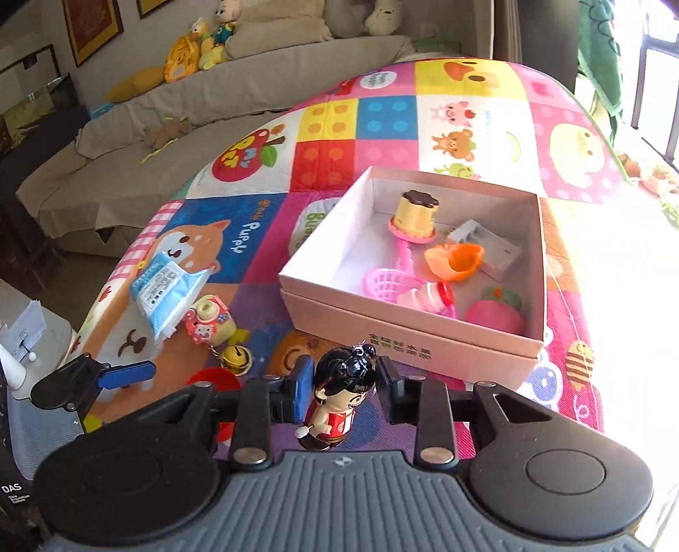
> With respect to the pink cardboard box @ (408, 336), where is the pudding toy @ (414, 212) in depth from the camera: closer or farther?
farther
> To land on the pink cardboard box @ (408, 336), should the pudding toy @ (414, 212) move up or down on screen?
down
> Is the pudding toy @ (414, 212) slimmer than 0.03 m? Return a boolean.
False
